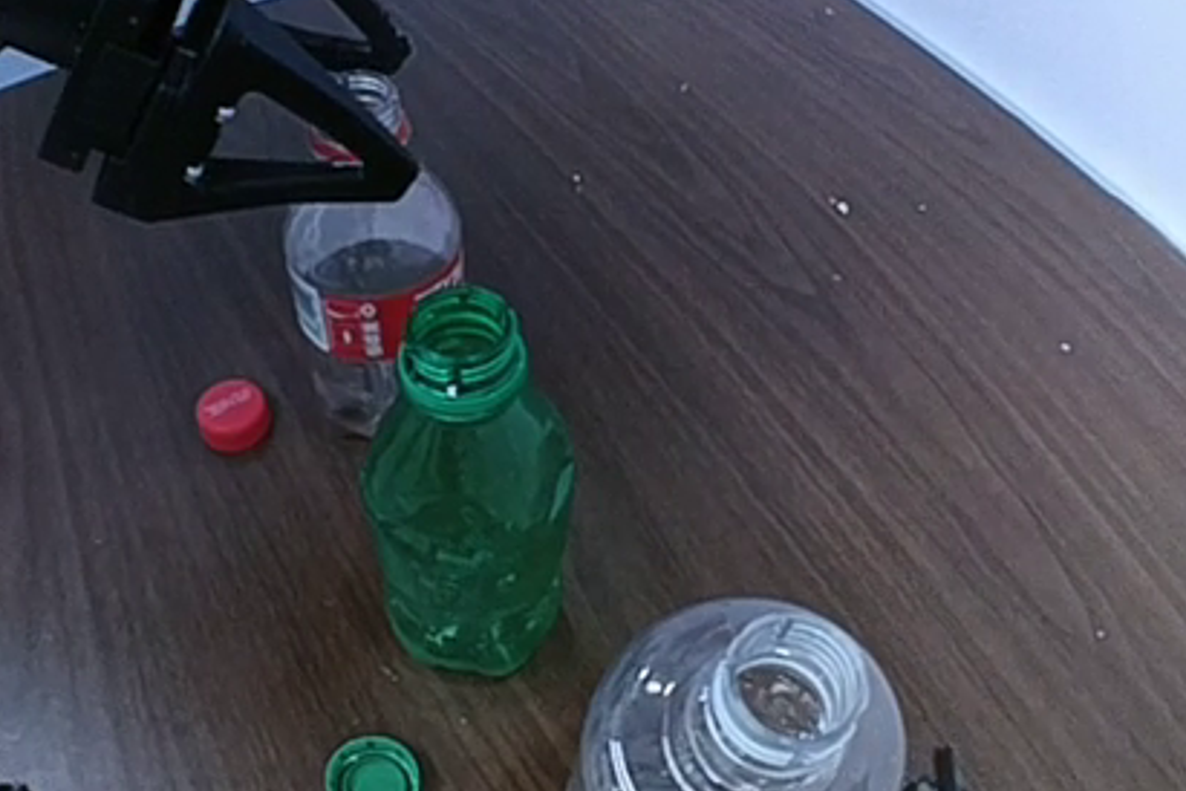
which farther the short bottle at (367, 261) or the red cap at (232, 411)	red cap
